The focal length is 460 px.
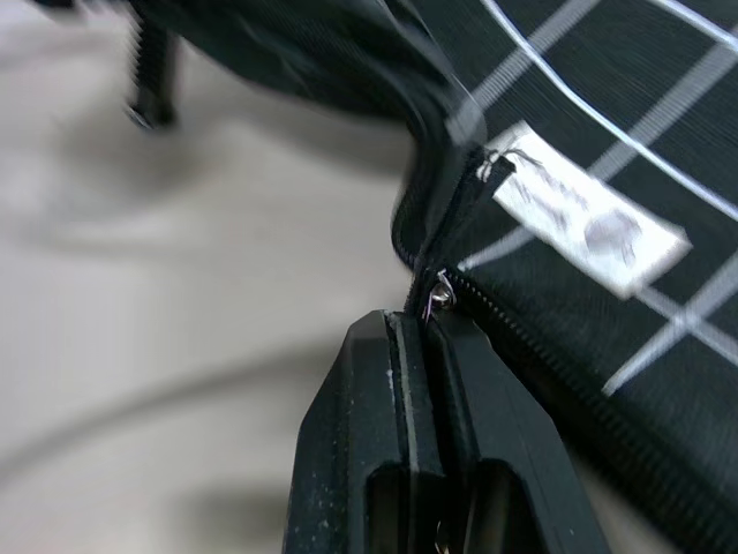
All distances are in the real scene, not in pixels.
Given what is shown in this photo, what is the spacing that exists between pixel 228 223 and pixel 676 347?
0.372ft

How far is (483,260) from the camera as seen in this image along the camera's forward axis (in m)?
0.09

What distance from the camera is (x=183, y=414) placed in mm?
107

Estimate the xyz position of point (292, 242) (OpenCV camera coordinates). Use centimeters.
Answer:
(-2.0, -1.0, 12.7)

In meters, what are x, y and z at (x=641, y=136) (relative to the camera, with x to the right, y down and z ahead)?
(0.062, -0.032, 0.101)

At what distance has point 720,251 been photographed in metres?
0.09

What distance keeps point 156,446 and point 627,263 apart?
10.9 centimetres

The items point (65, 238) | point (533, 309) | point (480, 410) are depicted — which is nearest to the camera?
point (480, 410)

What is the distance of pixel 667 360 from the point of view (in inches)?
3.18

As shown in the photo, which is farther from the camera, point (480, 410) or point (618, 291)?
point (618, 291)

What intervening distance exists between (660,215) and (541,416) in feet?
0.18

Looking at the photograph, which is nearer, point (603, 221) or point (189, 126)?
point (603, 221)

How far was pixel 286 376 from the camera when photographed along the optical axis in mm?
109

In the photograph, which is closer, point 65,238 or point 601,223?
point 601,223

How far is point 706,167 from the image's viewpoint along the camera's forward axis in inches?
3.79

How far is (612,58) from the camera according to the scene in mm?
110

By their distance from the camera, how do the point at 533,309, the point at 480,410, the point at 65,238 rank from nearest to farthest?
the point at 480,410 → the point at 533,309 → the point at 65,238

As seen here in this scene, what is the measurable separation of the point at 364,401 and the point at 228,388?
5.7cm

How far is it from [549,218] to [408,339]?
4.2cm

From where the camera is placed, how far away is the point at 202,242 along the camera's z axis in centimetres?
13.1

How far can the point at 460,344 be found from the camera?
0.07 meters

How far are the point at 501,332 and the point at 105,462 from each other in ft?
0.30

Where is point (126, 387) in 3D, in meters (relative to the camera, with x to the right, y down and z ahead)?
(-0.059, 0.027, 0.111)
